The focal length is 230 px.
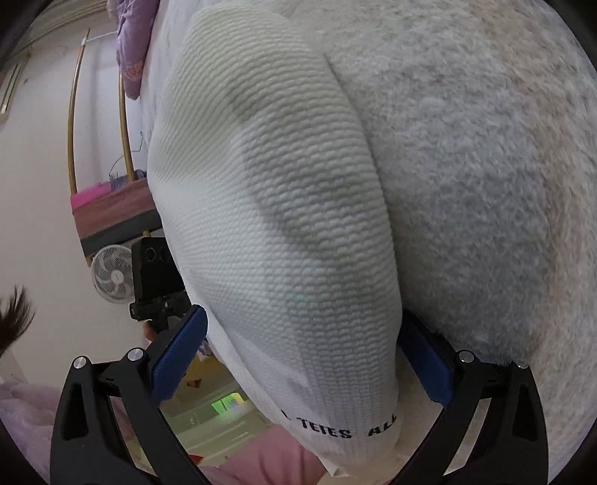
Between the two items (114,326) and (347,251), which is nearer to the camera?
(347,251)

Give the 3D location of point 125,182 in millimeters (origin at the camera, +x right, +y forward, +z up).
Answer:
(-1148, 1187, 409)

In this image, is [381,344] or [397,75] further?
[381,344]

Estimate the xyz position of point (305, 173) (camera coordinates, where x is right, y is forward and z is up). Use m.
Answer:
(0.002, 0.062, 0.020)

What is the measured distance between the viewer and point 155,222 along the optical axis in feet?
4.12

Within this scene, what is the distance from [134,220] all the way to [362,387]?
5.014ft

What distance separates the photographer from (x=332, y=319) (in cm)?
7.1

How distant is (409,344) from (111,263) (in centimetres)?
147.4

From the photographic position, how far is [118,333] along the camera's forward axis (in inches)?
42.24

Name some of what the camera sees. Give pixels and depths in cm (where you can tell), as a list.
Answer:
- low bench (112, 213): 108.3 cm
- fan (112, 276): 103.9 cm
- garment (284, 209): 6.7 cm
- purple cloth (134, 45)

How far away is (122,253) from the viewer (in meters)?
1.05

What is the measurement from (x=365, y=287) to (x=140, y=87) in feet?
3.30

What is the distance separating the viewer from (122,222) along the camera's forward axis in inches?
44.31

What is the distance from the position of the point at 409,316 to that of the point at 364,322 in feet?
0.11

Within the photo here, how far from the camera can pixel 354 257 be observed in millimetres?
66

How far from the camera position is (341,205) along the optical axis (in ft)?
0.21

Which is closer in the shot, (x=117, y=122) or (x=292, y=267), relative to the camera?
(x=292, y=267)

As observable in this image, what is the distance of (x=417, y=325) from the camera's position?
85mm
